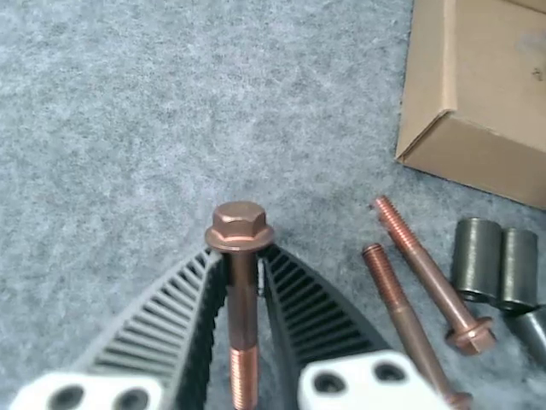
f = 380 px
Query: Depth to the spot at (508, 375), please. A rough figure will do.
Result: Roughly 14 centimetres.
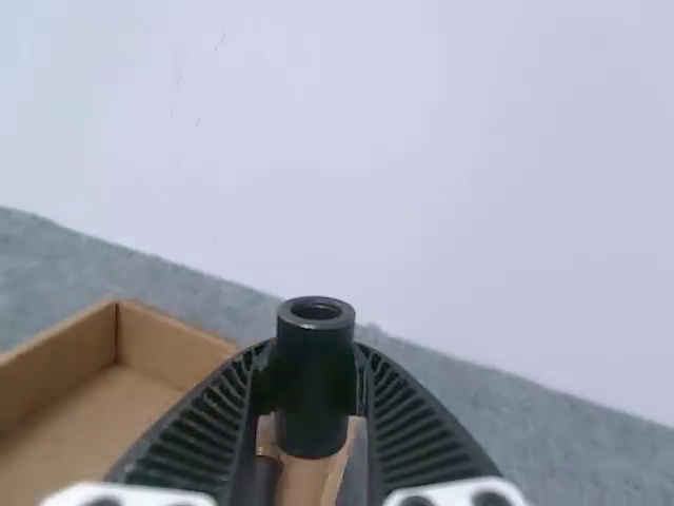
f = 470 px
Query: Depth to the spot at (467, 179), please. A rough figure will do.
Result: Roughly 36 centimetres.
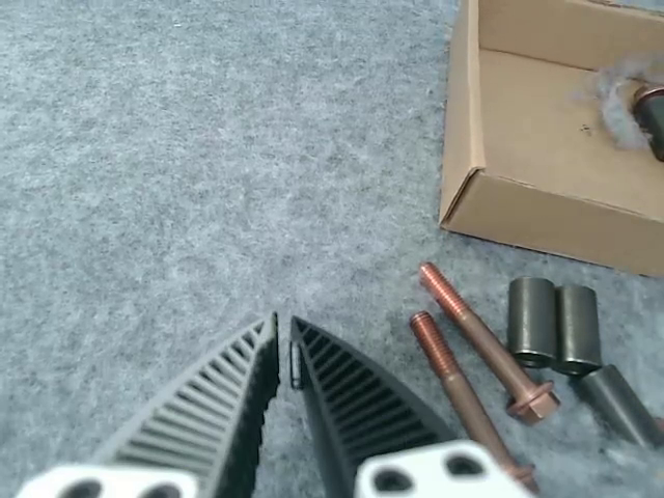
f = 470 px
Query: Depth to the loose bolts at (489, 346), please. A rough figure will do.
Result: Roughly 18 centimetres.
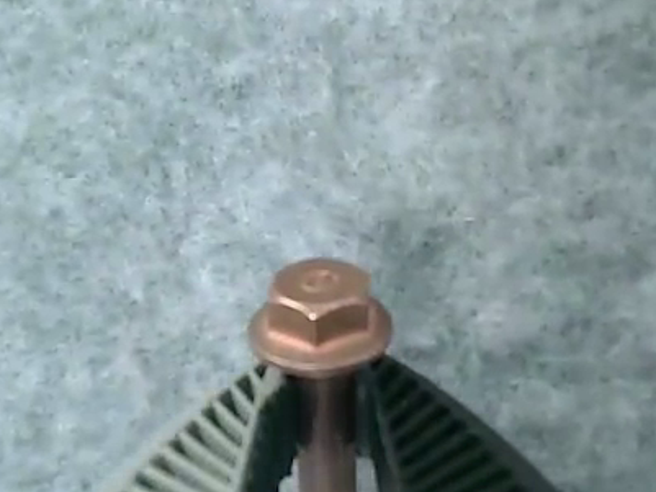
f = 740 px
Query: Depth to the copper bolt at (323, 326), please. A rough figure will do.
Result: Roughly 12 centimetres.
